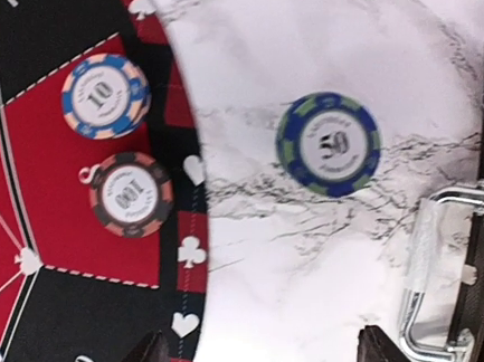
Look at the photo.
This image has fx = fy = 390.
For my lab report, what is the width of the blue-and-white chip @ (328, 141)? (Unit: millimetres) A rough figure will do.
42
